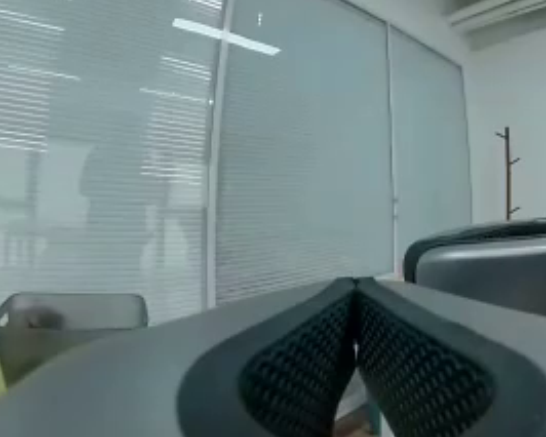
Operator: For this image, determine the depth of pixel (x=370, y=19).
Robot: ~159.7 cm
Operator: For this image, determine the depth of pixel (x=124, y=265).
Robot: ~112.6 cm
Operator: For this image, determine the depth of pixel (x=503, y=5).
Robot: ~163.6 cm
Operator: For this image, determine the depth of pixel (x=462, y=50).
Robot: ~216.4 cm
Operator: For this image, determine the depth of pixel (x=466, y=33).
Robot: ~219.4 cm
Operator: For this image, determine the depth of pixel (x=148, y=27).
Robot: ~105.2 cm
